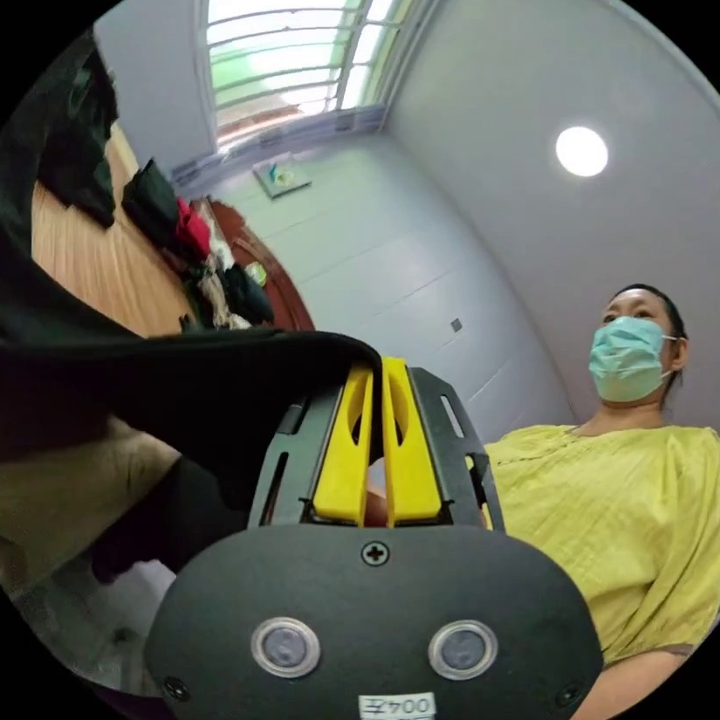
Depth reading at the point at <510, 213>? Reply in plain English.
Roughly 2.44 meters.

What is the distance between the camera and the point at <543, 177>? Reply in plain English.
Somewhere near 1.74 meters.

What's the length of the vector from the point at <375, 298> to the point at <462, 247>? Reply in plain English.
1.59 meters or so.

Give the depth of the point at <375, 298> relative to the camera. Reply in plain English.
2.52 meters.

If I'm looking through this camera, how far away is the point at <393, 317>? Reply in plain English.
The point at <393, 317> sits about 2.54 meters away.

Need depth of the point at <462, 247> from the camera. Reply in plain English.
Looks like 2.96 meters.

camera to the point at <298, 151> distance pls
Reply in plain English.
That's 2.57 meters.

